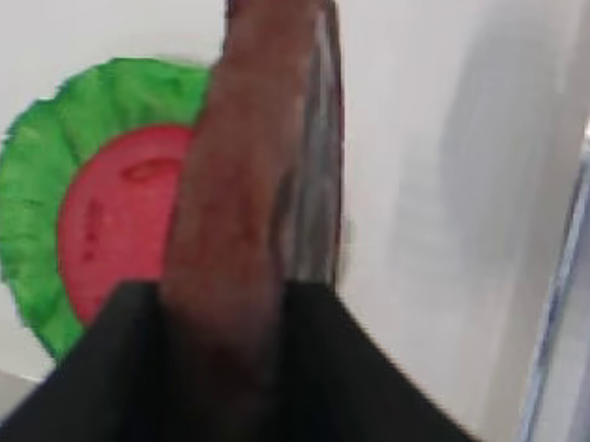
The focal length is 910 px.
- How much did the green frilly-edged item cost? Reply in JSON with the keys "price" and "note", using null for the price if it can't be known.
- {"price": null, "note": "The photo doesn't show what it cost."}
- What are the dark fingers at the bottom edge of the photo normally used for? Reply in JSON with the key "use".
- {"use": "gripping and holding objects"}
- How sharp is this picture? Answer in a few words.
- Quite blurry, with little fine detail.
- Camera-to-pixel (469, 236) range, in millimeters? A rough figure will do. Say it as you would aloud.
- Three hundred fourteen millimetres
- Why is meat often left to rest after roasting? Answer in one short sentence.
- Resting helps the meat keep more of its juices when it is cut.
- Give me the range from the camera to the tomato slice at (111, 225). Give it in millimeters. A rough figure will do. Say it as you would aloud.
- Three hundred two millimetres
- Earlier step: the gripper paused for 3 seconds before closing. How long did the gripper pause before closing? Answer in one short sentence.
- It paused for 3 seconds before closing.
